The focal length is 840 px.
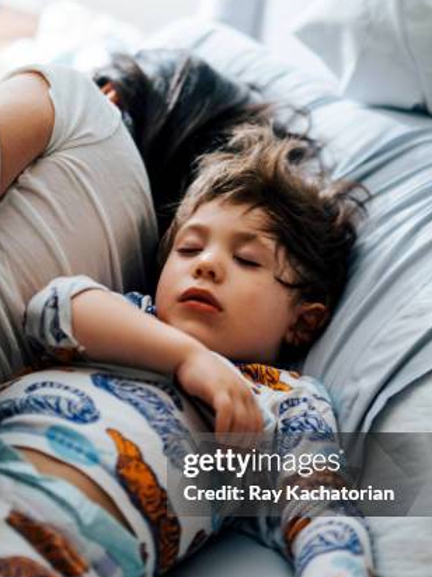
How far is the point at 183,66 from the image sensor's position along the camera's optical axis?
1171 millimetres

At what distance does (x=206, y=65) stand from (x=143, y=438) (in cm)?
61

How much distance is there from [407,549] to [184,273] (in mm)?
367

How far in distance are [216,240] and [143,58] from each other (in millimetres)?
405

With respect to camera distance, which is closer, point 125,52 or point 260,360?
point 260,360

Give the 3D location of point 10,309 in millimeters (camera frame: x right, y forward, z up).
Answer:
(-212, 866, -22)

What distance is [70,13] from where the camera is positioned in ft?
7.10

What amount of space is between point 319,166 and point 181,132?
19 centimetres

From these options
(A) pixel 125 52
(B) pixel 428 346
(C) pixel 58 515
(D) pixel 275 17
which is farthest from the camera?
(D) pixel 275 17

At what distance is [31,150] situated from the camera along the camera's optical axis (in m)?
0.93

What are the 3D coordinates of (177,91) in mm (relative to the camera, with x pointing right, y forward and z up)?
(-52, 1157, 265)

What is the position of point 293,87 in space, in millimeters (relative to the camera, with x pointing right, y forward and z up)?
(121, 1335, 311)

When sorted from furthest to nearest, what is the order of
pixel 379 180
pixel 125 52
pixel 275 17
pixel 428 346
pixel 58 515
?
1. pixel 275 17
2. pixel 125 52
3. pixel 379 180
4. pixel 428 346
5. pixel 58 515

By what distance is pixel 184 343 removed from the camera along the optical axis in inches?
32.2

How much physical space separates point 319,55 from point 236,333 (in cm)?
59

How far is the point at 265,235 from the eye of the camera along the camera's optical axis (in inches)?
38.4

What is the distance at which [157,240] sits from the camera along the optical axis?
1.08m

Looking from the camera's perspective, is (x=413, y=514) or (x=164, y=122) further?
(x=164, y=122)

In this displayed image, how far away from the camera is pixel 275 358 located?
1005mm

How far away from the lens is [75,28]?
212cm

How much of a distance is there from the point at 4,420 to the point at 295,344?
0.38m

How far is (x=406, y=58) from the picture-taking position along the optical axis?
3.92 ft

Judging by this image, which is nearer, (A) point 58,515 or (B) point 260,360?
(A) point 58,515
